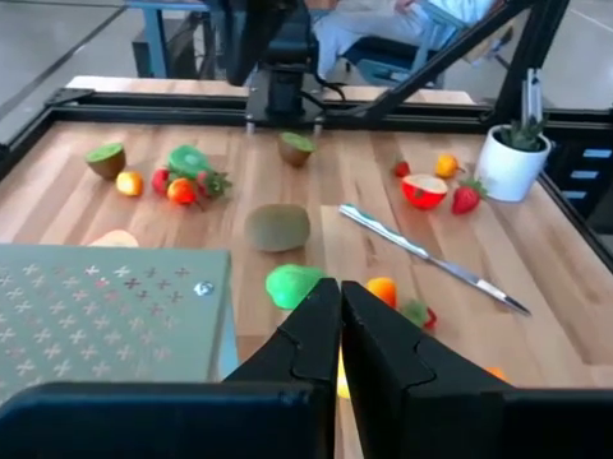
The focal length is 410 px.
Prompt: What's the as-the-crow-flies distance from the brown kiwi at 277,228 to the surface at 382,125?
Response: 33.6 cm

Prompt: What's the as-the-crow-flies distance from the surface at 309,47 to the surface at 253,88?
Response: 15.9 cm

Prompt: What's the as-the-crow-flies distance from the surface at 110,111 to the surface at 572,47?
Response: 412.9 cm

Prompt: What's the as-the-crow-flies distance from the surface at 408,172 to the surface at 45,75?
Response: 331.4 cm

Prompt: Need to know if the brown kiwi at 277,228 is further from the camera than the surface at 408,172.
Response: No

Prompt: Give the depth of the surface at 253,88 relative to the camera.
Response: 71.9 cm

